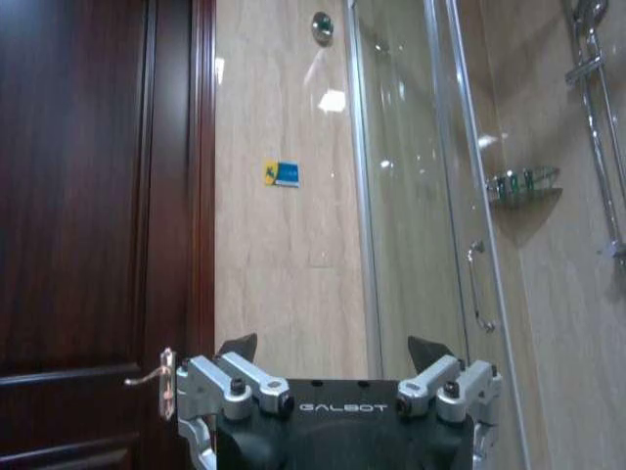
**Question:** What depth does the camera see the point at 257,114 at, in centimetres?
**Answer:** 106.7

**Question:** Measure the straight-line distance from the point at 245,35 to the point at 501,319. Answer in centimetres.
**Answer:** 101.1

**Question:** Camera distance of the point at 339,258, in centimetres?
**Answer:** 108.0

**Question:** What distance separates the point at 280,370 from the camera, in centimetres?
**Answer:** 93.7

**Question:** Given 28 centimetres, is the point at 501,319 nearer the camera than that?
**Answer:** no

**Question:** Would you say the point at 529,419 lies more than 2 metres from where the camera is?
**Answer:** no

